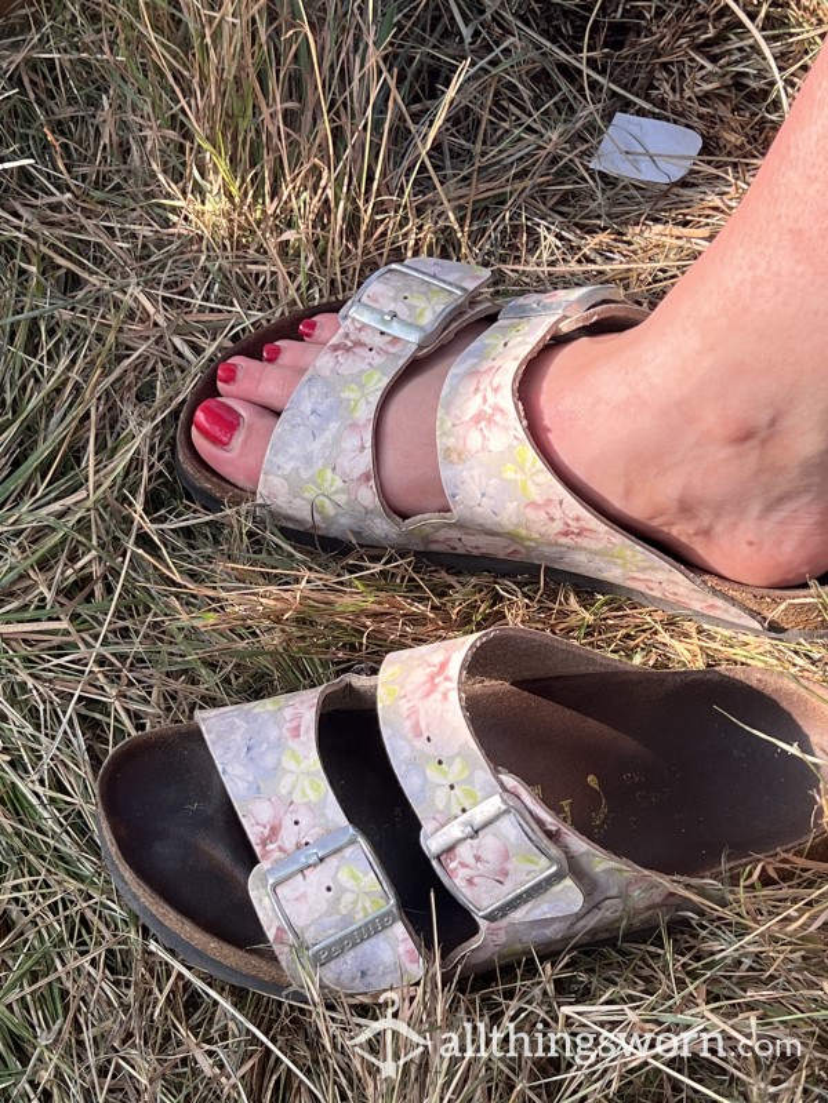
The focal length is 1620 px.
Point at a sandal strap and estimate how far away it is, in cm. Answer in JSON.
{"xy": [526, 480], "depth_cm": 53.5}
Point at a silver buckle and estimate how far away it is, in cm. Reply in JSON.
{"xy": [315, 859], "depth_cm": 49.4}
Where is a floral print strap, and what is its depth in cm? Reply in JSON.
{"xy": [504, 844], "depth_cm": 48.7}
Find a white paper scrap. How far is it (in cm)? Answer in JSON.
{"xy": [646, 149], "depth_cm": 67.0}
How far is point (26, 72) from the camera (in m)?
0.64
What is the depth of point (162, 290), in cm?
62.1
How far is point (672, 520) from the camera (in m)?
0.54
